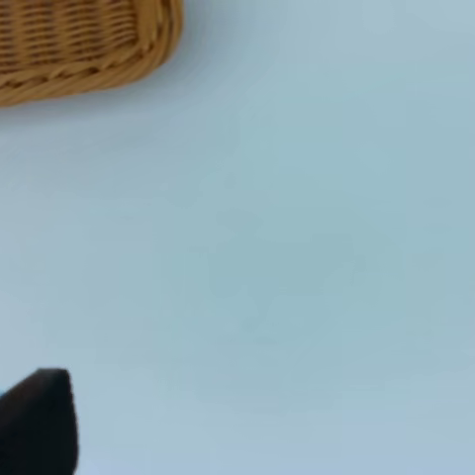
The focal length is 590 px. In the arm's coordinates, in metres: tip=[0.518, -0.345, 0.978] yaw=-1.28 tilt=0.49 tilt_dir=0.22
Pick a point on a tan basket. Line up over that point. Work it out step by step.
Tan basket: pixel (62, 50)
Spot straight below the gripper: (268, 329)
Error right in the picture ≈ -0.126 m
Error up in the picture ≈ 0.171 m
Picture right, in the arm's axes = (cos(yaw), sin(yaw)) = (cos(-1.28), sin(-1.28)) = (0.287, -0.958)
Picture up, in the arm's axes = (-sin(yaw), cos(yaw)) = (0.958, 0.287)
Move = error right · picture right + error up · picture up = -0.126 · (0.287, -0.958) + 0.171 · (0.958, 0.287) = (0.128, 0.170) m
Target = tip + move = (0.518, -0.345) + (0.128, 0.170) = (0.646, -0.175) m
Distance to move = √(0.128² + 0.170²) = 0.213 m
Lined up already (within 0.02 m)? 0.213 ≥ 0.02, so no
